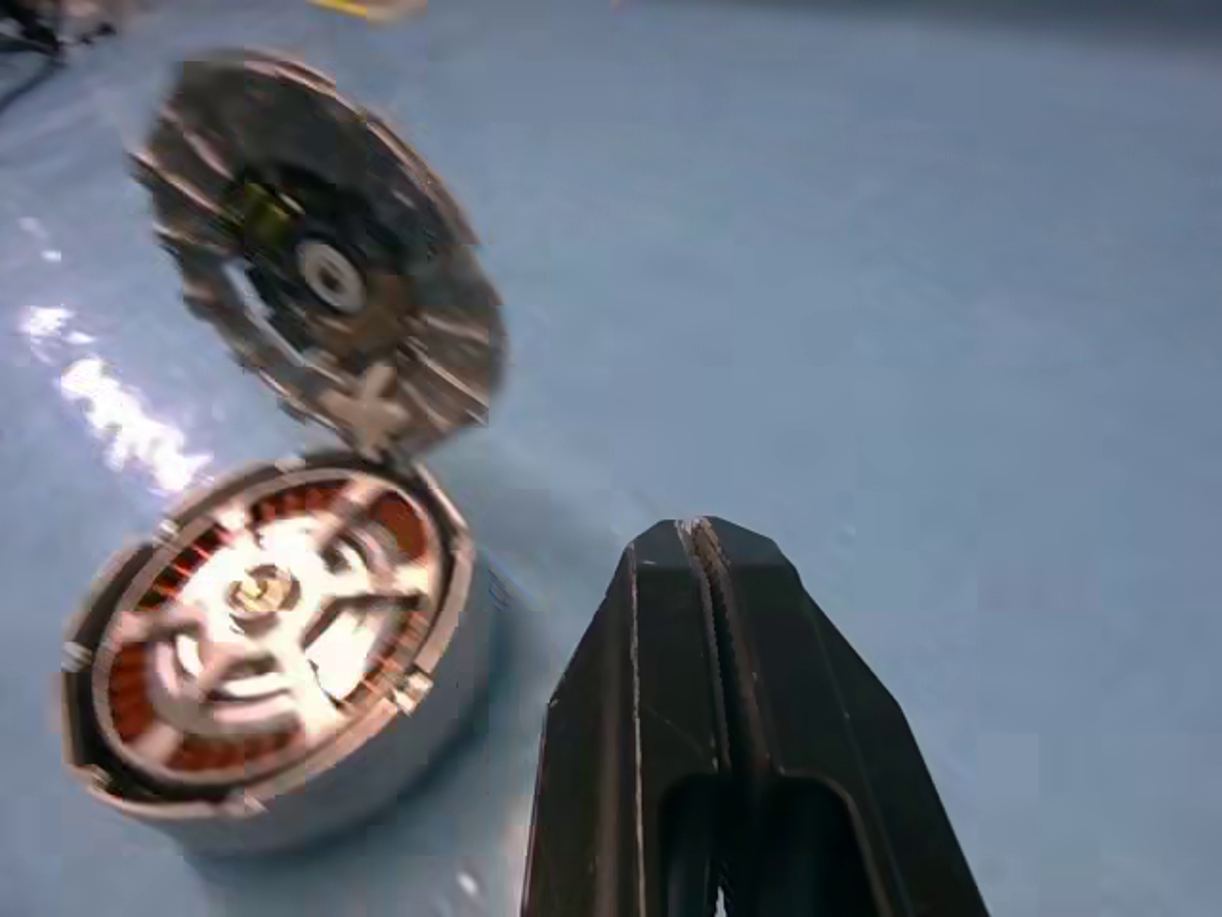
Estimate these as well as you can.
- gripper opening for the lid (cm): 9.2
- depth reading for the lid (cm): 16.5
